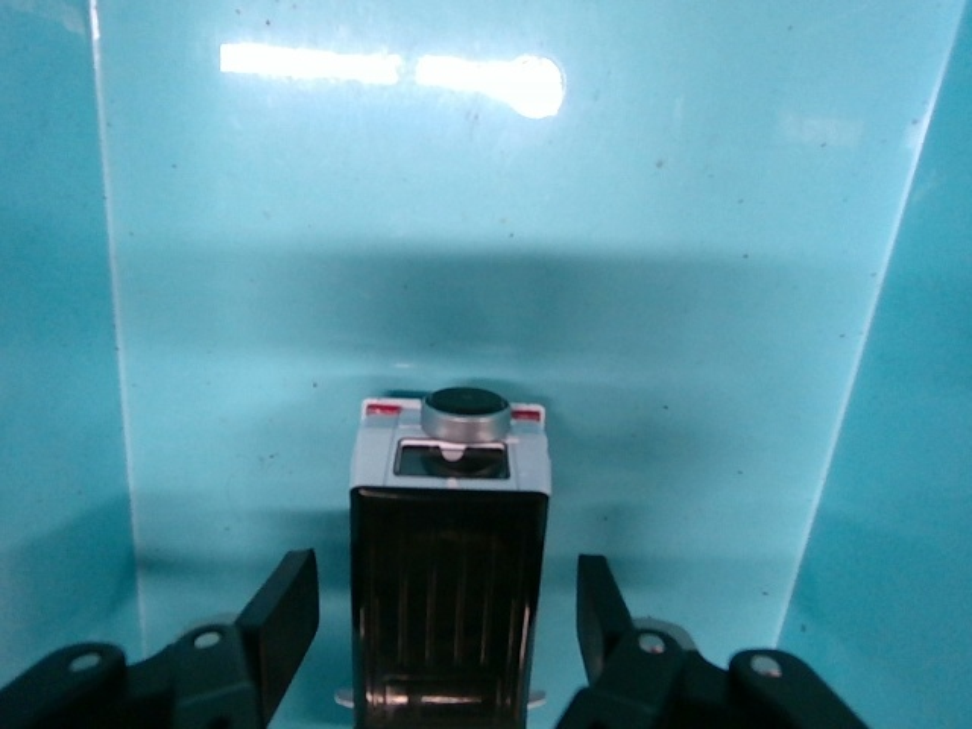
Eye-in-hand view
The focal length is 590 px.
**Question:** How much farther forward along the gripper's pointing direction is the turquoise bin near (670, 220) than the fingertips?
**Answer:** approx. 1.0 cm

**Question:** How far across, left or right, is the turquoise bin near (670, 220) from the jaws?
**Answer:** 6.1 cm to the right

